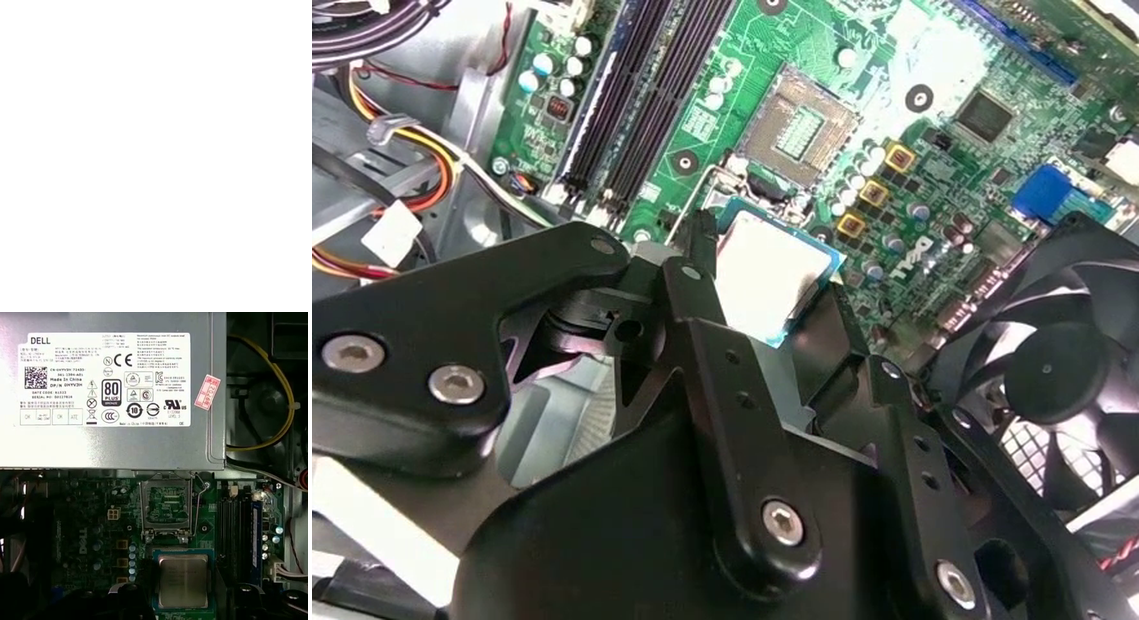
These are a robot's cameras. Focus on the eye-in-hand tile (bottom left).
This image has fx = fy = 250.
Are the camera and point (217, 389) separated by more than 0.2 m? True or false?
False.
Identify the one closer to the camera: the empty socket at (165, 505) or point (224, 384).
Point (224, 384).
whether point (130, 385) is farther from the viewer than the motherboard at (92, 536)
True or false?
False.
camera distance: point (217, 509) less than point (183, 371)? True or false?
False.
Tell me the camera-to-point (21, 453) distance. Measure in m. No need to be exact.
0.12 m.
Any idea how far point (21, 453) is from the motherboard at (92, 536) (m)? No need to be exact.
0.16 m.
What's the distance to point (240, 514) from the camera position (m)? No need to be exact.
0.25 m.
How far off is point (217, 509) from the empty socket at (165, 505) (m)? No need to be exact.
0.05 m.
